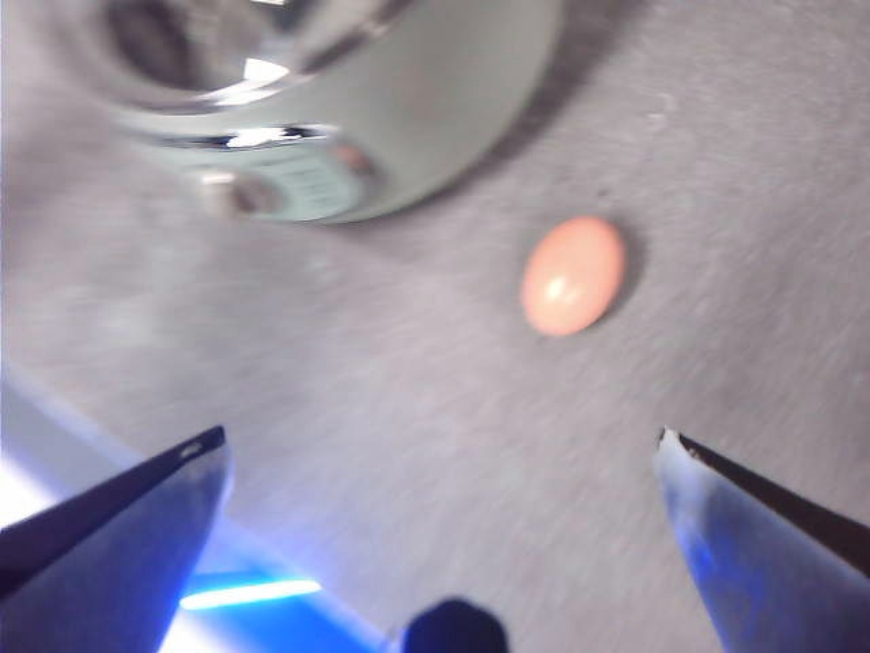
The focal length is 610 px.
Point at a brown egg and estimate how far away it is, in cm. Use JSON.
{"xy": [575, 268], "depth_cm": 28.5}
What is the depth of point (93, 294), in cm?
41.8
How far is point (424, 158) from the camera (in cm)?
29.7
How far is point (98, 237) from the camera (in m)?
0.428
